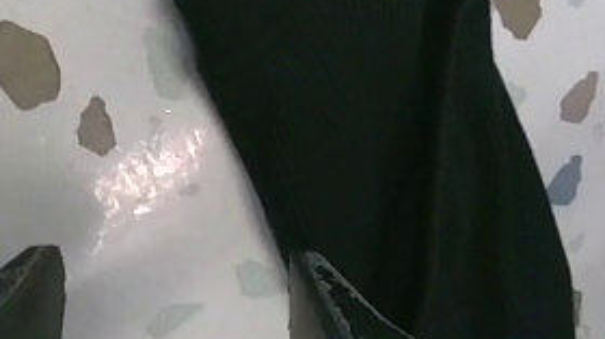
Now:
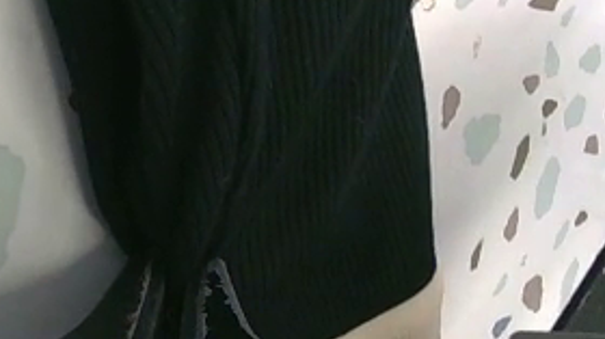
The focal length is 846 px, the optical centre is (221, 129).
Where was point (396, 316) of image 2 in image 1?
out of view
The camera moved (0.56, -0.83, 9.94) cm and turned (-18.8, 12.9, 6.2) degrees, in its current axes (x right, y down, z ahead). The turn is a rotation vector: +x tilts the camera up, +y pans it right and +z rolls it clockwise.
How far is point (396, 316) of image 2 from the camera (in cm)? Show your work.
In image 1: out of view, so can't triangulate
Depth ≈ 18.8 cm
